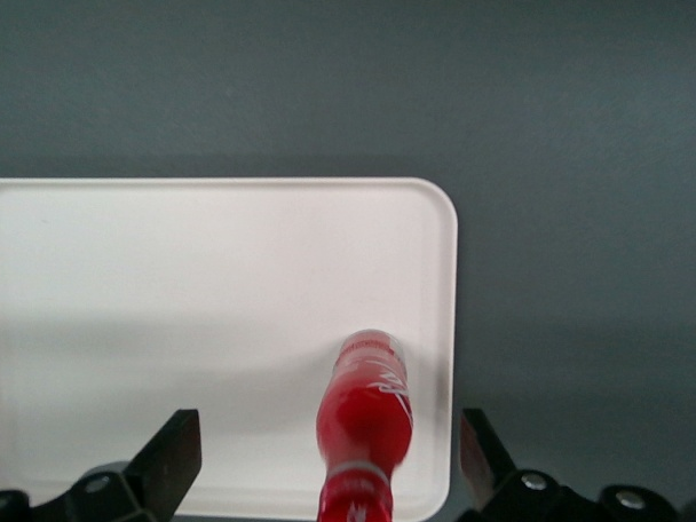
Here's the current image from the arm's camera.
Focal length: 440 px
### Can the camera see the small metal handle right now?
No.

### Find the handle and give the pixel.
Handle not found.

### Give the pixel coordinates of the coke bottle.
(366, 408)

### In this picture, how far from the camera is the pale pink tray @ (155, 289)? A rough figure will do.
346 millimeters.

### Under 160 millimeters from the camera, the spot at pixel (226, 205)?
No.

